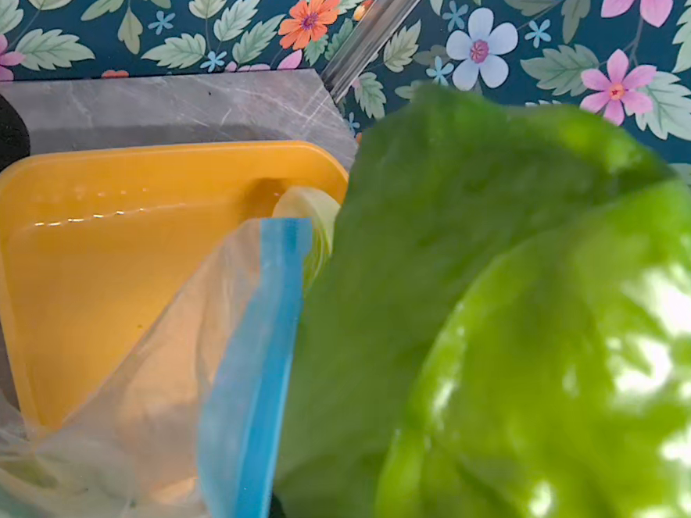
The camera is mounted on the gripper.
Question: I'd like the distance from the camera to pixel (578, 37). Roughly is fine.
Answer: 23 inches

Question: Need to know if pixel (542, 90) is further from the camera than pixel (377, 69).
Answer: no

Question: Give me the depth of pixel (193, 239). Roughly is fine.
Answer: 19 inches

